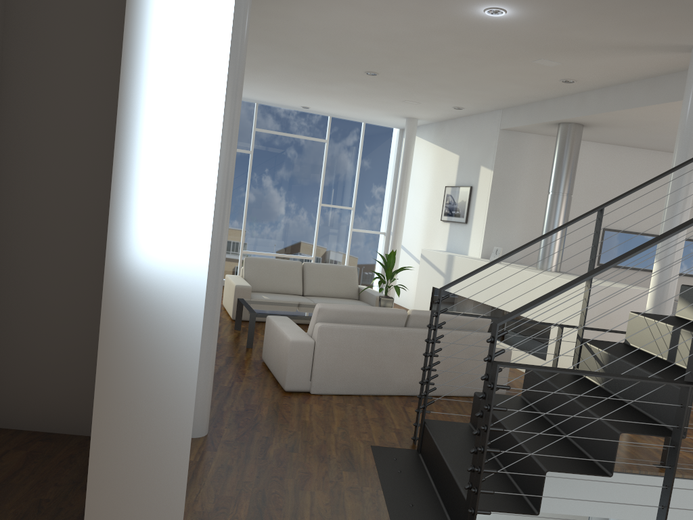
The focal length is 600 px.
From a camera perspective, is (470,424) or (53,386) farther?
(470,424)

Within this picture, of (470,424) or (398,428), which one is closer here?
(470,424)

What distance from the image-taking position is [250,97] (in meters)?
7.41

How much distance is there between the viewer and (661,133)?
5.42 meters

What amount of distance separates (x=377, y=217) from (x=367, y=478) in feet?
20.3

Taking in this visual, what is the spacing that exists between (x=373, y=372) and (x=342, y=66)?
2821 millimetres

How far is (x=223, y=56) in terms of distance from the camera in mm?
805

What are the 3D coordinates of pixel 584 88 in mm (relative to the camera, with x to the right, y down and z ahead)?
(1968, -1549, 4963)

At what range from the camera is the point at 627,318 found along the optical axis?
4590mm

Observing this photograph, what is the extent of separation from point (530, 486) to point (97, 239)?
2.06 metres

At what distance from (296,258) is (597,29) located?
5321mm

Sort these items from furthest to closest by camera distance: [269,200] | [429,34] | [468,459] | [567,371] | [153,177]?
[269,200]
[429,34]
[468,459]
[567,371]
[153,177]

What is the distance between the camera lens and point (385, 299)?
532cm

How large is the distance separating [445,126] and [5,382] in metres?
5.85

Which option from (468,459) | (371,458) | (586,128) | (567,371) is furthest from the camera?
(586,128)

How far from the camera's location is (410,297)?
784 centimetres

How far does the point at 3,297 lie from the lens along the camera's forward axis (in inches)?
104

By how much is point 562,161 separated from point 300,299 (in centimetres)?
280

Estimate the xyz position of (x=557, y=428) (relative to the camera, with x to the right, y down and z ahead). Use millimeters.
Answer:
(918, 665, 2604)

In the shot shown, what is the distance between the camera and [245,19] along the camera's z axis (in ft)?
8.82

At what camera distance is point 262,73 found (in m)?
5.93

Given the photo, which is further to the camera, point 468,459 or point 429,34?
point 429,34

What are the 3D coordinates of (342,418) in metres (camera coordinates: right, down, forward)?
(-0.02, 0.81, 3.38)
